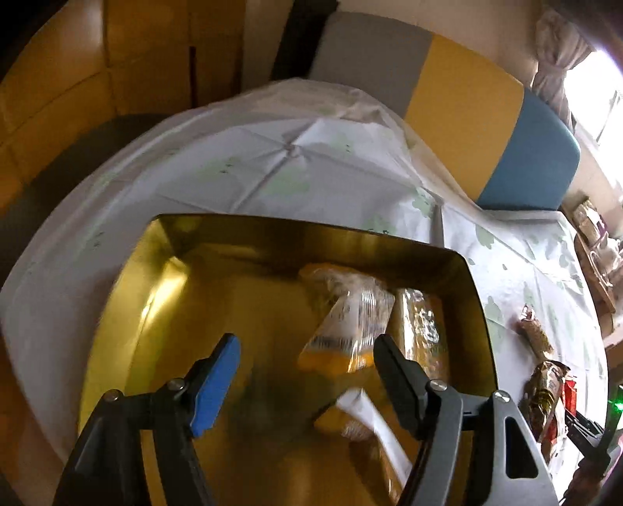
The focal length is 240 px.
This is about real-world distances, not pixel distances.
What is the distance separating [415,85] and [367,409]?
2.824 ft

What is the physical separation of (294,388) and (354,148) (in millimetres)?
384

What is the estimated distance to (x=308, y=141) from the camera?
330mm

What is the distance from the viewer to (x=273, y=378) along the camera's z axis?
15.9 cm

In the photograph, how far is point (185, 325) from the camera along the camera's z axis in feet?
0.56

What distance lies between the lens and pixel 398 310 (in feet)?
0.58

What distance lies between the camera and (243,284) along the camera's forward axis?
19.5 cm

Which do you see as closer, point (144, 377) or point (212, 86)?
point (144, 377)

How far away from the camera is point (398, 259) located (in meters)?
0.19

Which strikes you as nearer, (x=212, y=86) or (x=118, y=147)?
(x=118, y=147)

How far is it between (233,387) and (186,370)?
0.124ft

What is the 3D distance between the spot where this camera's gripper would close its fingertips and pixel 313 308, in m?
0.06

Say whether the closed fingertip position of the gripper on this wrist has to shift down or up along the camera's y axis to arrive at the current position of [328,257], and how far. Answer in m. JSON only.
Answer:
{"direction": "up", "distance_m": 0.047}

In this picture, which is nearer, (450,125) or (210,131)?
(210,131)

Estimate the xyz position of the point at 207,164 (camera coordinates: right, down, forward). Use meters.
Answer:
(-0.132, -0.144, 0.280)

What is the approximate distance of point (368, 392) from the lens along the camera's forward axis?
6.32 inches

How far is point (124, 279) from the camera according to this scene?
136mm

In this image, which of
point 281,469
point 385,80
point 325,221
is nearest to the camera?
point 281,469

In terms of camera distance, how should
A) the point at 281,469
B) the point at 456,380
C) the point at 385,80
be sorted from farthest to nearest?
the point at 385,80
the point at 456,380
the point at 281,469

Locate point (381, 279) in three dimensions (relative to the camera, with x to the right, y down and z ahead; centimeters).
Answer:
(6.5, 0.7, 20.2)

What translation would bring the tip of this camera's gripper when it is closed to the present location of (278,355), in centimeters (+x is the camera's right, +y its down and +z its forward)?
(-2.0, 2.7, 3.9)

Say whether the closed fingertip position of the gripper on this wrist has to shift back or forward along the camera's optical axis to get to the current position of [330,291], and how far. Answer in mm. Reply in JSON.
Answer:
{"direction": "forward", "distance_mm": 31}

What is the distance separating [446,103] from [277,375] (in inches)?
33.92

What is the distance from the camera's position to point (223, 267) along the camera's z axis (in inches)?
7.92

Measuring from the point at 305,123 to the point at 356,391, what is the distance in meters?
0.39

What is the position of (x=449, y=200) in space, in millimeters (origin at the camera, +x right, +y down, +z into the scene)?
(404, -203, 571)

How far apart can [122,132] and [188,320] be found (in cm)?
52.8
